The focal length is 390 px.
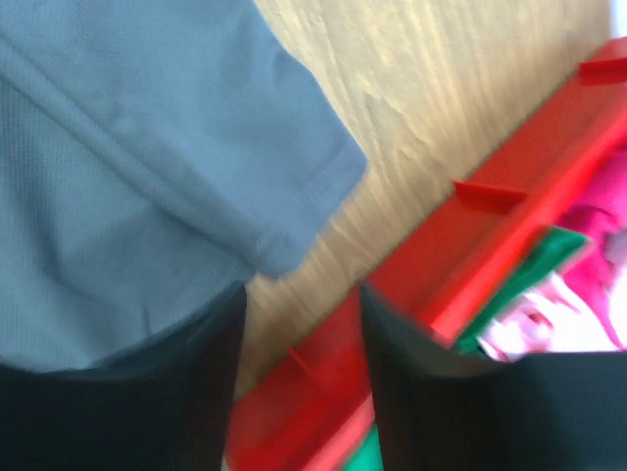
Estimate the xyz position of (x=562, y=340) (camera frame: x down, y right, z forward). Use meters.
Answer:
(0.048, 0.114, 0.176)

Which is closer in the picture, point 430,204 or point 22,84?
point 22,84

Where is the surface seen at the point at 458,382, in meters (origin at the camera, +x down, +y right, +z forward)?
(0.016, 0.016, 0.043)

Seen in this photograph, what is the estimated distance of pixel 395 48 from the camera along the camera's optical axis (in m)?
0.209

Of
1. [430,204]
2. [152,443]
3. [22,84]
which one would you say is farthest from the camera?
[430,204]

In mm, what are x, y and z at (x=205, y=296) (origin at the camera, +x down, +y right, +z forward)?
(29, -54, 187)

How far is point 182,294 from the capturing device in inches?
7.13

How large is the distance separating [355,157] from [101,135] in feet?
0.391

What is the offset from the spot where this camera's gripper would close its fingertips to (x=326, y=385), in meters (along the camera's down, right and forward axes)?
(0.050, 0.011, 0.033)

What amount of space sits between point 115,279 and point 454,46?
0.225 m

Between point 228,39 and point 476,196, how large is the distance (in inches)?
6.41

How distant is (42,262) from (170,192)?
5.6cm

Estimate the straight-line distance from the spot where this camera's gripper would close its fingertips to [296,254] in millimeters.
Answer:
46

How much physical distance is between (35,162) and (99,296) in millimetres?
59

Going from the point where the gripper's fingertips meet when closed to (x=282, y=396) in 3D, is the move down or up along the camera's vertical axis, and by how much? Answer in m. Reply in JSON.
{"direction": "down", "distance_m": 0.062}

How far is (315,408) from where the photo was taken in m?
0.175

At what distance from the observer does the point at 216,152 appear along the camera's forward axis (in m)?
0.171

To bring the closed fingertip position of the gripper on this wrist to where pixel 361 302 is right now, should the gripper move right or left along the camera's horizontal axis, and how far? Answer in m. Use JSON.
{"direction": "right", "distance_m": 0.022}

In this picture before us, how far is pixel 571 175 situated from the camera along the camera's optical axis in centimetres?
18.9

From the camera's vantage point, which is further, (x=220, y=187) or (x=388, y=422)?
(x=220, y=187)

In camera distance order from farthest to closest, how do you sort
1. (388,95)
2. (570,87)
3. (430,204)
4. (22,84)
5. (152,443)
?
(570,87), (430,204), (388,95), (22,84), (152,443)

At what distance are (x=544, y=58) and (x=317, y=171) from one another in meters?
0.205

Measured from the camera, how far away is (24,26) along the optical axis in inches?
5.05

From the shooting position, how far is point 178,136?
16.2 centimetres

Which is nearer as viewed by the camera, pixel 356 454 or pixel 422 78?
pixel 356 454

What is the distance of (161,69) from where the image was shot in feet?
0.500

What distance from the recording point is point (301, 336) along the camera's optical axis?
0.225m
